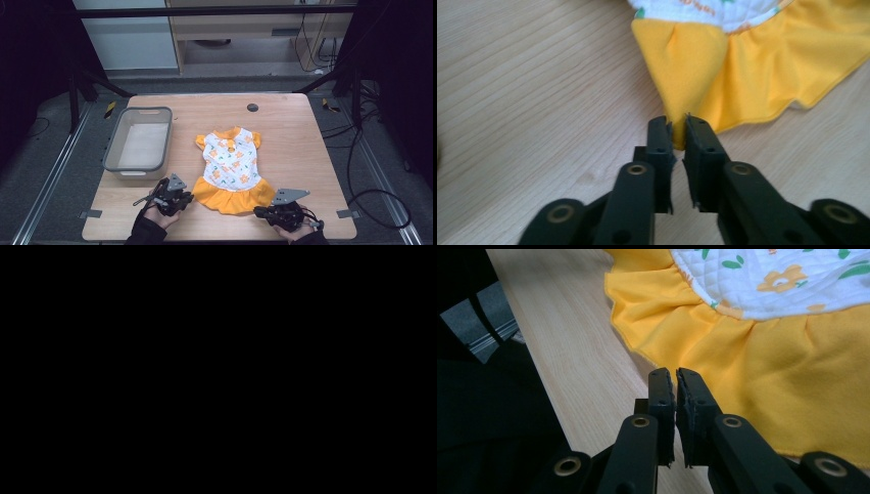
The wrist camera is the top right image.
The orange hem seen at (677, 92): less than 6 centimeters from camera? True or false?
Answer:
False.
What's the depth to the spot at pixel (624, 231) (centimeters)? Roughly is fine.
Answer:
5
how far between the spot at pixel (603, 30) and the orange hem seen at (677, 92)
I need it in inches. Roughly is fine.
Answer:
4
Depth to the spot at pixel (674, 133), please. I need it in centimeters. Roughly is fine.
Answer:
11
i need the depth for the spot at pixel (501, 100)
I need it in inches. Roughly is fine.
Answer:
6
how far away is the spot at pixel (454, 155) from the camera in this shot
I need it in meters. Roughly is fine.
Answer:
0.13
